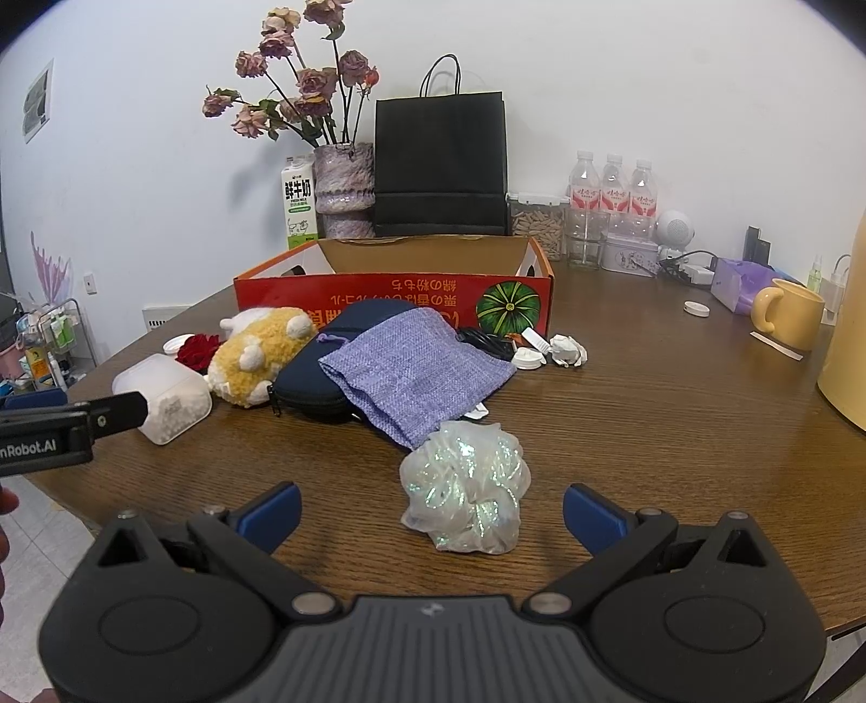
Query: How much is the width of the shiny crumpled bag at [466, 487] in cm? Just the number.
Result: 5.8
Query: How far off is the purple pouch at [417, 373] from the shiny crumpled bag at [466, 487] in cm? Just the number.
Result: 12.2
